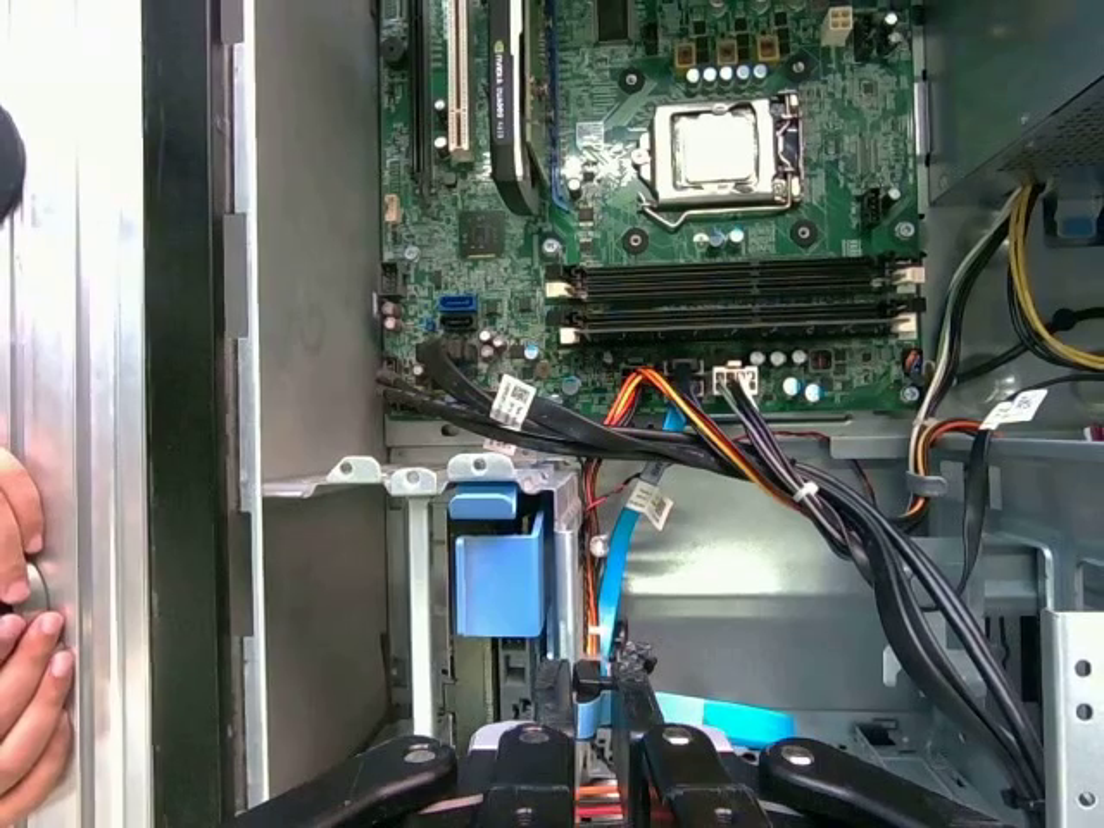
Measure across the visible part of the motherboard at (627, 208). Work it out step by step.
Real size ≈ 24.4 cm
Opposite edges: (382, 208), (918, 208)
Size in the image = 918 - 382 = 536 px
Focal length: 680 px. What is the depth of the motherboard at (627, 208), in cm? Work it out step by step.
Depth = focal length * real size / size in the image = 680 * 24.4 / 536 = 31.0 cm
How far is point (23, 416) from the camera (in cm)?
36.4
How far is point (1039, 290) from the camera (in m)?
0.303
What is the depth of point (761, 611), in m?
0.322
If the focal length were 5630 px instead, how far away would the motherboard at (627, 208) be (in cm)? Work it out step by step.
Depth = focal length * real size / size in the image = 5630 * 24.4 / 536 = 256.3 cm
